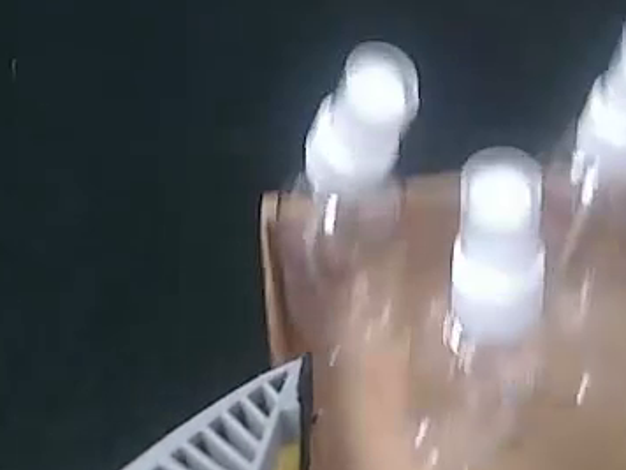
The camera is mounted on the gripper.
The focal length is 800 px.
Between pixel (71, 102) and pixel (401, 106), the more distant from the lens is pixel (71, 102).
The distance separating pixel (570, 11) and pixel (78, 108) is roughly 25 cm.
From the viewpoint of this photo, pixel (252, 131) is 36 cm away.
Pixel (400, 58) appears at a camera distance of 39 cm.
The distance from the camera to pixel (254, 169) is 35 cm.
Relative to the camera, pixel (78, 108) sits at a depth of 37 cm.
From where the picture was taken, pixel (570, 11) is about 40 cm away.
